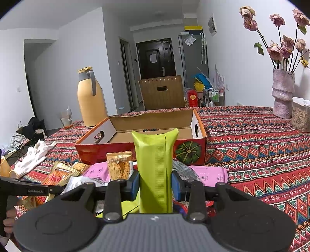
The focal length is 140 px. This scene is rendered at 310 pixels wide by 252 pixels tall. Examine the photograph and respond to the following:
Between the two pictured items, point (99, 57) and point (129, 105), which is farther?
point (129, 105)

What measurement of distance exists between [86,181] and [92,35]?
3.214 meters

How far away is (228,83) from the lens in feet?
5.365

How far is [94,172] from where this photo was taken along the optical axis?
0.307m

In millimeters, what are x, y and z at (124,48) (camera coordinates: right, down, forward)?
(-868, -2572, 3382)

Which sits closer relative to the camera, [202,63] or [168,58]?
[202,63]

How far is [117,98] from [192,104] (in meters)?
1.754

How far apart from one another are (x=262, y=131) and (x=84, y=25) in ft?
11.586

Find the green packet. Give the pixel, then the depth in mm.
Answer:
(155,165), 126 mm

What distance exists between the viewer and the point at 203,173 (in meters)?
0.263

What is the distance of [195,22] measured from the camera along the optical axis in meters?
2.678

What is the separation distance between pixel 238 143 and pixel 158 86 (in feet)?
3.349

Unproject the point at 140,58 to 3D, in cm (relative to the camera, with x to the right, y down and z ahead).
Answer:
(-52.4, -278.4, 435.9)

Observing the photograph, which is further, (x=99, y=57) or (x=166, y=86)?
(x=99, y=57)

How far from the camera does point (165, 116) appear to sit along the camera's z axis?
505mm

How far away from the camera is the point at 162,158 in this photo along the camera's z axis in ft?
0.417

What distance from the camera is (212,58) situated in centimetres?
217.5

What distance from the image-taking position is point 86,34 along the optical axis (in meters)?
2.183
